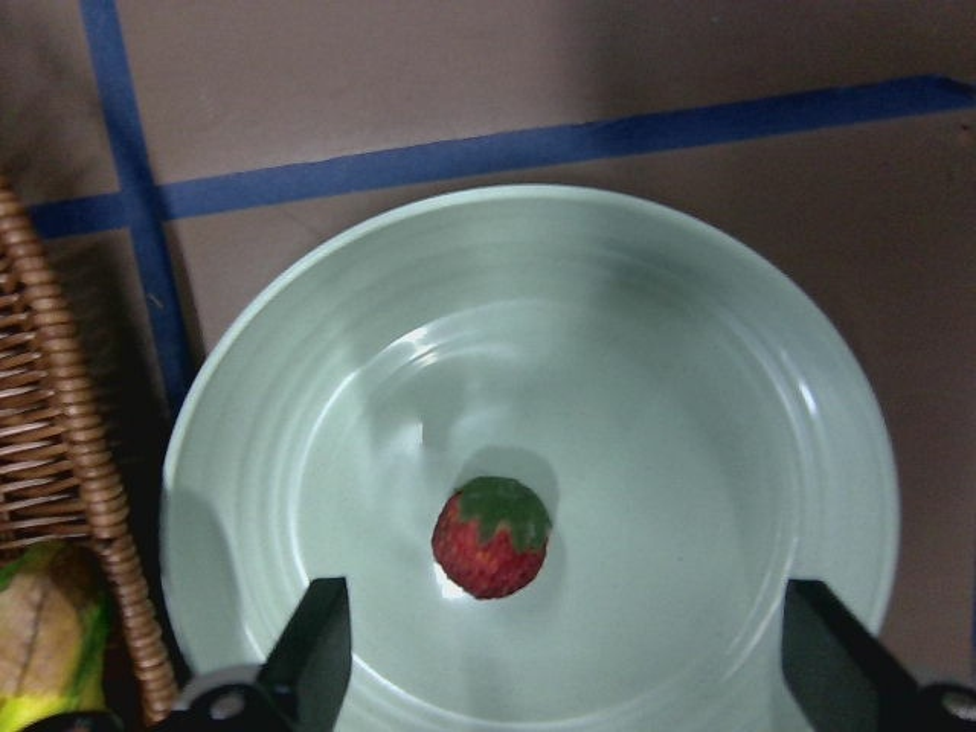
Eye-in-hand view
Width of the red strawberry seen at (490, 540) please.
Answer: Just about 36 mm.
camera to the plate seen at (581, 343) distance pls
Answer: It's about 210 mm away.
